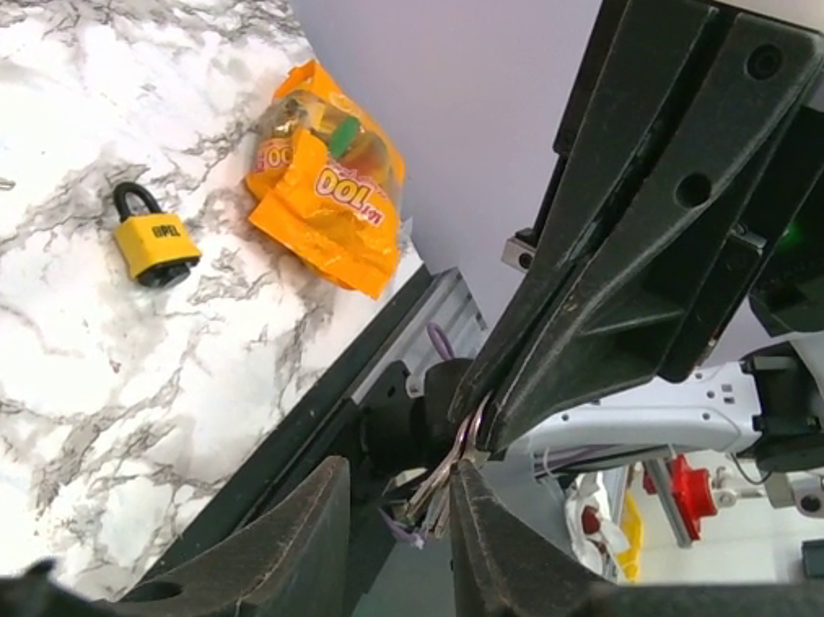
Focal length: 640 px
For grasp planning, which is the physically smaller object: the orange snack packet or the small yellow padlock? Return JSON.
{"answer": "small yellow padlock"}

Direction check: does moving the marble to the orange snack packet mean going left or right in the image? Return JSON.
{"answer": "right"}

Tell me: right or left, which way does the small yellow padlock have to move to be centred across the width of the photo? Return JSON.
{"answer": "right"}

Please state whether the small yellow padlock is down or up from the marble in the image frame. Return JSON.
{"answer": "up"}

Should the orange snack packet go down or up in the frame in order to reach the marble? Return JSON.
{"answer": "down"}

